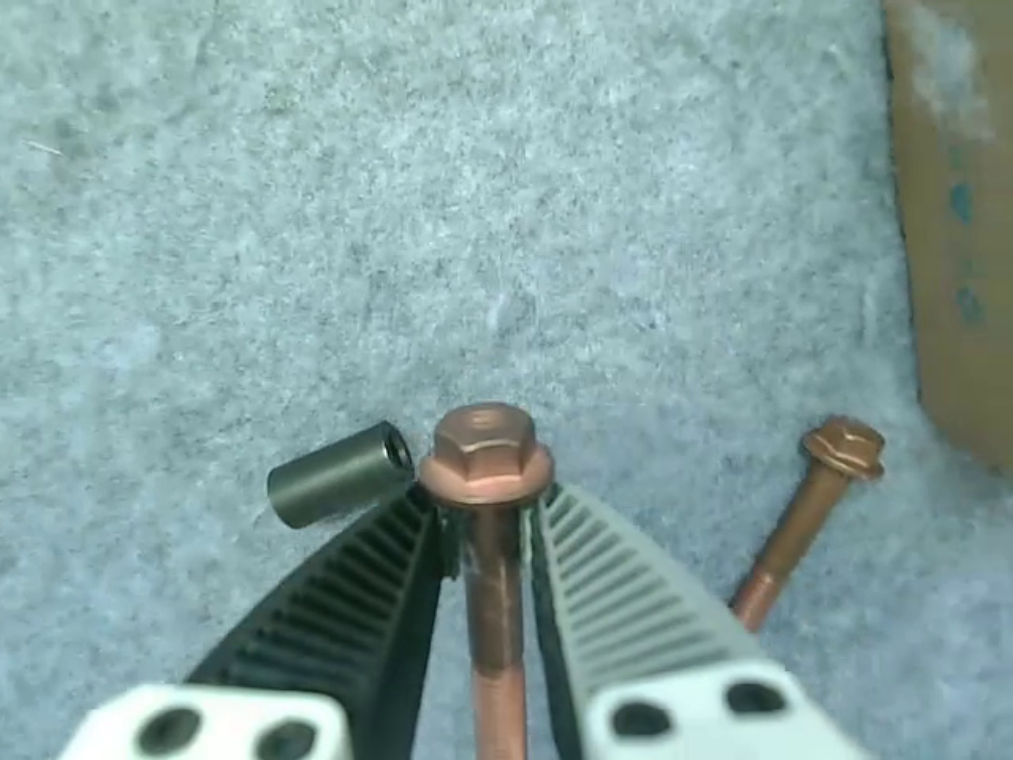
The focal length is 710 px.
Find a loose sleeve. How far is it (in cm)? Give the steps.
Location: (339, 474)
Edges: (274, 509), (409, 451)
Size in pixels = sqrt((409 - 274)^2 + (509 - 451)^2) = 147 px
Physical size ≈ 3.7 cm
Distance = focal length * physical size / size in pixels = 710 * 3.7 / 147 = 17.9 cm
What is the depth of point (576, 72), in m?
0.16
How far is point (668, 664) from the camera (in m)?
0.08
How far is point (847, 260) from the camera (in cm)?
17.4
